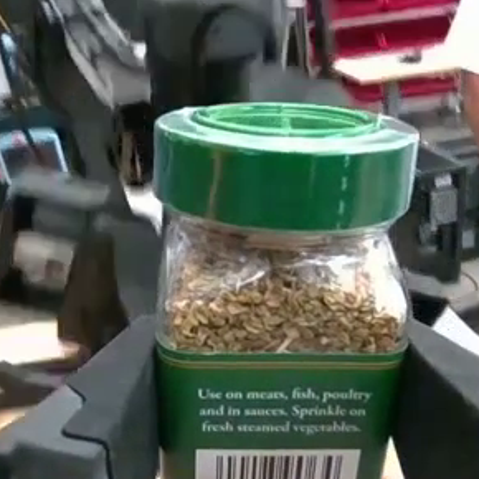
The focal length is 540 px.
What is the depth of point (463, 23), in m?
0.827
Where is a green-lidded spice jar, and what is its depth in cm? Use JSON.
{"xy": [283, 187], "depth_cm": 7.6}
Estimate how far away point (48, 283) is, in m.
0.208
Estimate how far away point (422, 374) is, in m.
0.083
